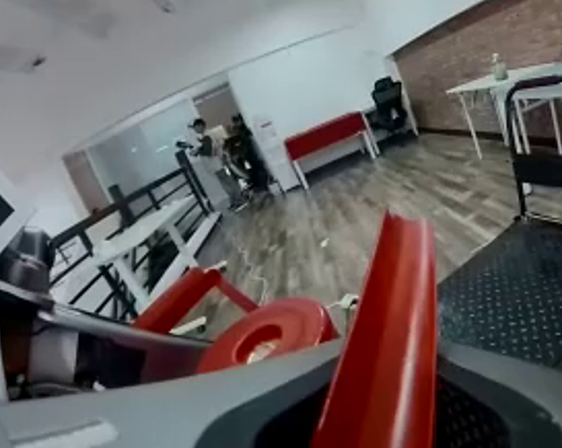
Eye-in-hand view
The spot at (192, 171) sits 526 centimetres from the camera.
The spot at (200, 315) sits 240 centimetres from the camera.
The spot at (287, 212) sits 379 centimetres from the camera.
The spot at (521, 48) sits 171 centimetres from the camera.
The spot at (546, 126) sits 182 centimetres from the camera.
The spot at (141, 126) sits 543 centimetres from the camera.
